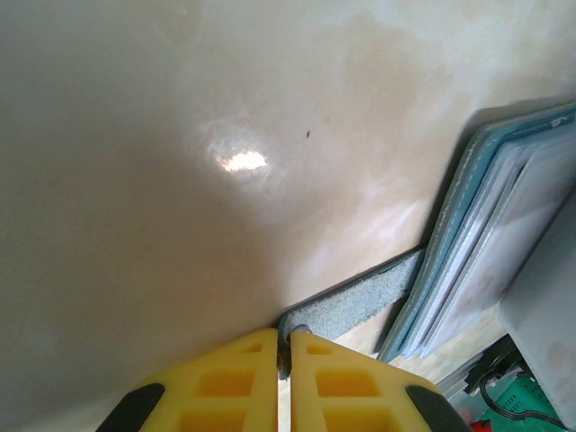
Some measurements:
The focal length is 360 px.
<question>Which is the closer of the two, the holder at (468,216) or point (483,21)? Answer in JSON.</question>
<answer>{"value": "point (483,21)"}</answer>
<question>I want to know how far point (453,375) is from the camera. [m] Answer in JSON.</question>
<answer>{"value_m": 0.298}</answer>
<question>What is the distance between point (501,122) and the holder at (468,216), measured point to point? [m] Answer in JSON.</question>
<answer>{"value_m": 0.026}</answer>
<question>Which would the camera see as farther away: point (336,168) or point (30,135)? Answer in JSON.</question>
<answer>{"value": "point (336,168)"}</answer>
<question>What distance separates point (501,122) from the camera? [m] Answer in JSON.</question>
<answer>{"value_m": 0.093}</answer>
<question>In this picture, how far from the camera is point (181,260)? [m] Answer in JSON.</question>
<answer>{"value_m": 0.063}</answer>
